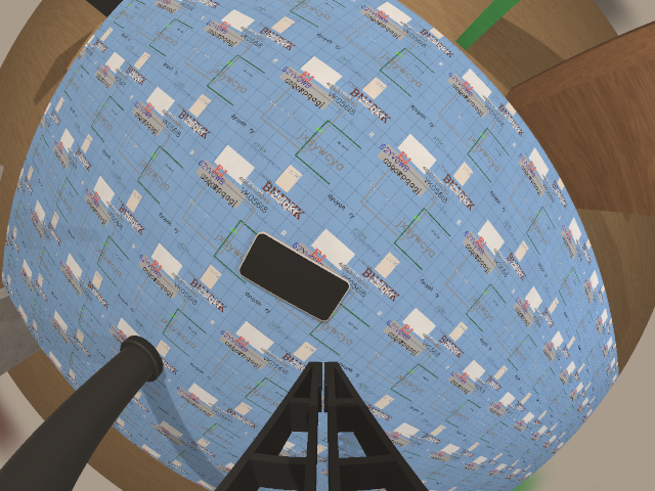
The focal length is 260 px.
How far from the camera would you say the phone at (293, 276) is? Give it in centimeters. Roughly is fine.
34 cm
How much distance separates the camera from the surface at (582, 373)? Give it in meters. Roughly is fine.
0.43 m
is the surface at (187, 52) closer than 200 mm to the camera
No
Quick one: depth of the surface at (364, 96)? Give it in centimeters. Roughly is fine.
31 cm
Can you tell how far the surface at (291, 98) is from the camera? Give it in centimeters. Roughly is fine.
31 cm
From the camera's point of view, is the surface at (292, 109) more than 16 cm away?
Yes
